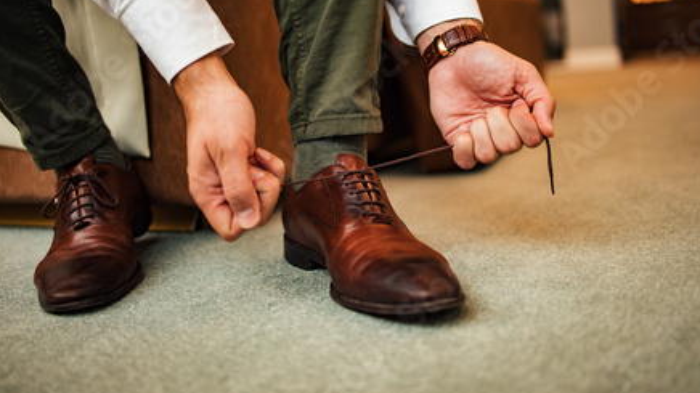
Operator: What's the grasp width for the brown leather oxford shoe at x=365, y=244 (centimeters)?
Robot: about 9.7 centimeters
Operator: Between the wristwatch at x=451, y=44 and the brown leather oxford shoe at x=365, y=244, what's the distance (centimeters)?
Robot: about 23.2 centimeters
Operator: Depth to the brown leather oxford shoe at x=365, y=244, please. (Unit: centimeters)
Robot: about 73.7 centimeters
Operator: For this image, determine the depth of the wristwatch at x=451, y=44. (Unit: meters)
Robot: about 0.829 meters
